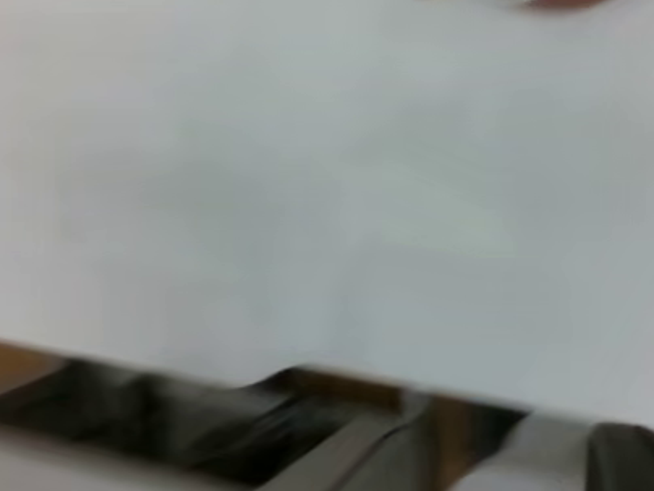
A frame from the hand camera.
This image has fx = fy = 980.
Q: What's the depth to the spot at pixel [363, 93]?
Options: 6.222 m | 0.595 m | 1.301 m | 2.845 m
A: 0.595 m
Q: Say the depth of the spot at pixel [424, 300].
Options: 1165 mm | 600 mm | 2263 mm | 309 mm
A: 600 mm
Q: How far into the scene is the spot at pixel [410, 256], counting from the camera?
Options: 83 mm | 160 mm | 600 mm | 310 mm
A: 600 mm
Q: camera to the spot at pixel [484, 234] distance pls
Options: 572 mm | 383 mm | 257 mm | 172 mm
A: 572 mm
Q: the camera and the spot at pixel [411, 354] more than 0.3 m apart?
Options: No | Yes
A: Yes
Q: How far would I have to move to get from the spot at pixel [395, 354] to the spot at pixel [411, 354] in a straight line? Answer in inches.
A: 0.4 in
